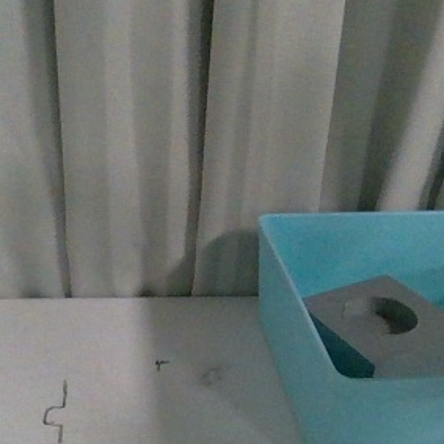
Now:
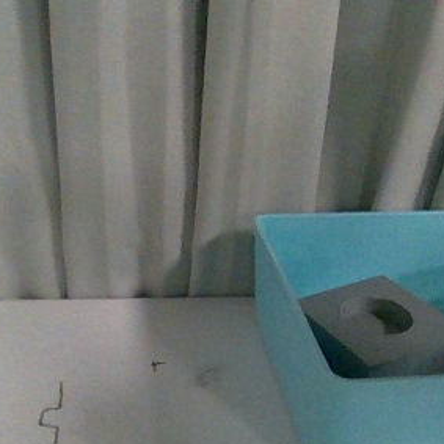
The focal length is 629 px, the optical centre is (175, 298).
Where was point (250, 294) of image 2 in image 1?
[254, 293]
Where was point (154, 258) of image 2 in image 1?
[158, 257]
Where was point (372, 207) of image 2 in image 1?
[376, 207]
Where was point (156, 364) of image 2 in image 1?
[159, 363]
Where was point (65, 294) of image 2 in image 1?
[68, 293]
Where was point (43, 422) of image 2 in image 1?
[46, 421]
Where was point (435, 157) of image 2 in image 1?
[438, 158]
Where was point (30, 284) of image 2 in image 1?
[34, 283]
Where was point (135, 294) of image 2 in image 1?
[139, 293]
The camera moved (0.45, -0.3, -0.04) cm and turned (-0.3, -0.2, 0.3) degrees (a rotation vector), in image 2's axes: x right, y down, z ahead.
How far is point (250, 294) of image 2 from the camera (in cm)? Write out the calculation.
In image 1: (254, 293)
Lens distortion: small
Without the rotation = (254, 293) rotated by (0.3, 0.2, -0.3) degrees = (256, 289)
Shift in x = 256 − 250 = 6 px, too small to triangulate
Depth by eye ≈ 62.6 cm
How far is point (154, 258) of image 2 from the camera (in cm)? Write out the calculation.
In image 1: (158, 257)
Lens distortion: small
Without the rotation = (158, 257) rotated by (0.3, 0.2, -0.3) degrees = (160, 254)
Shift in x = 160 − 154 = 6 px, too small to triangulate
Depth by eye ≈ 59.9 cm
